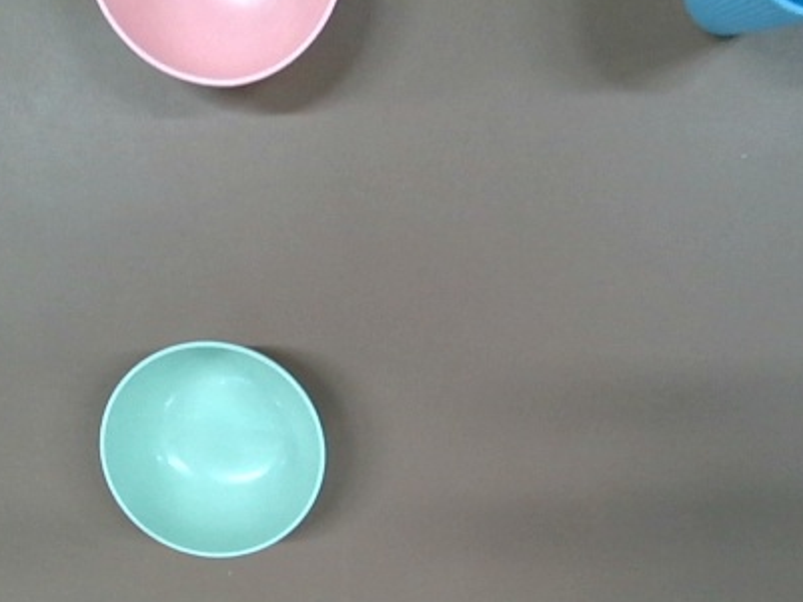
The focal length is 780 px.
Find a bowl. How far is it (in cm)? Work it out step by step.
Pixel: (211, 441)
Opposite edges: (101, 450), (325, 450)
Apparent size = 325 - 101 = 224 px
True size: about 13.7 cm
Depth = focal length * true size / apparent size = 780 * 13.7 / 224 = 47.7 cm
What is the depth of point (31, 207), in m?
0.479
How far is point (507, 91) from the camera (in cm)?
45.5
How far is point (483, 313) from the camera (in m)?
0.490
